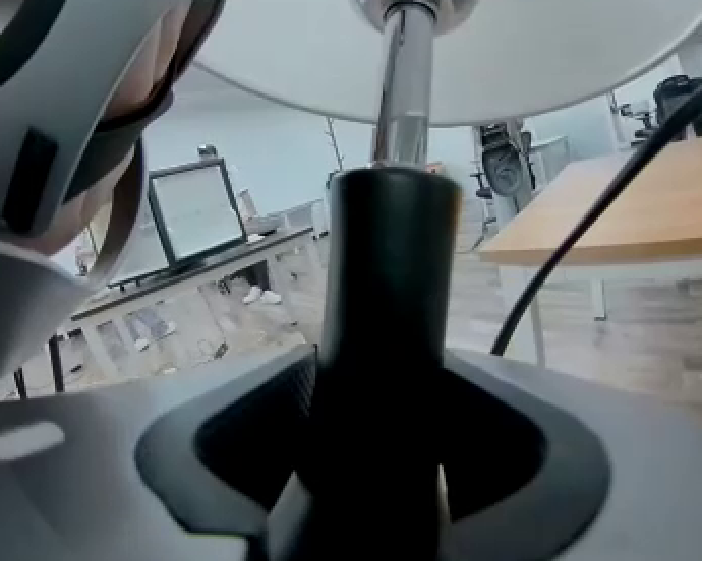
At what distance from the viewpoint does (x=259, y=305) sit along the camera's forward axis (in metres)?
3.050

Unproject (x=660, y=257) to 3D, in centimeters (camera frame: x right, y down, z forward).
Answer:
(45.9, -0.3, 34.1)

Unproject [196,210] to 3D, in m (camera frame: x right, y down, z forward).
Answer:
(-0.726, -0.297, 1.344)

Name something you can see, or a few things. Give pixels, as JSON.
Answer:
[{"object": "black cord", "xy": [639, 165]}]

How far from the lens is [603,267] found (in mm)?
410

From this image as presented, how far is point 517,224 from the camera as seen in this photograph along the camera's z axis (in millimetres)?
611

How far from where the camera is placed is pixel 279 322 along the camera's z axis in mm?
2563

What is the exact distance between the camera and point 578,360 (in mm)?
1149

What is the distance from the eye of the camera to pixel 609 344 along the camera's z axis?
3.710ft

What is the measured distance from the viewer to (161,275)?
135.4 cm

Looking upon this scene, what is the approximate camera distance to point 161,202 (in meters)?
1.238
